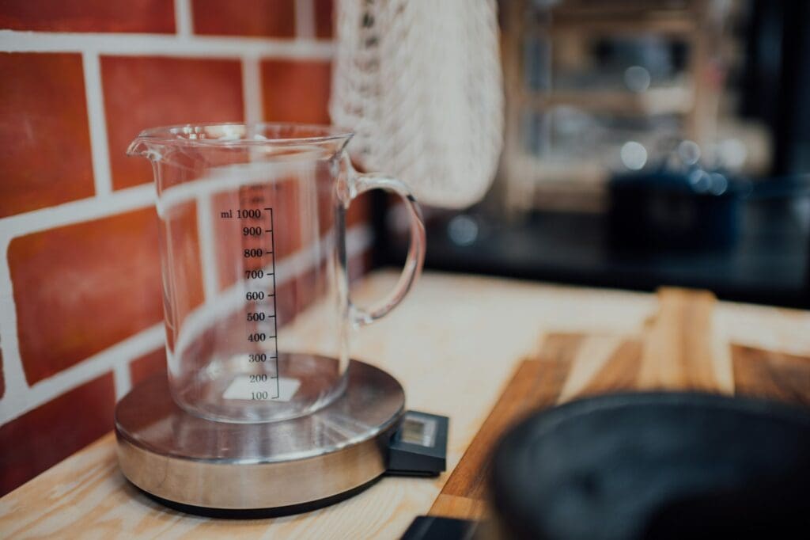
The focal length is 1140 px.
Along the viewing direction, how far away is the single red brick at x=85, y=288? (Unit: centimetres) Just the number. Answer: 69.7
Estimate the distance between the camera and the measurement scale marking at x=274, y=307. (Unit: centimetres) Just the number. Answer: 65.2
Estimate depth: the glass rim at x=244, y=133. (Unit: centimetres) Just the number. Answer: 70.9
which one is more distant the spot at x=490, y=104 or the glass measuring jug at x=261, y=265 Answer: spot at x=490, y=104
How far are the glass measuring jug at x=261, y=265 and the digital kitchen scale at x=275, y=450 from each other? (Unit: centimetres) Just the number. Answer: 11.3
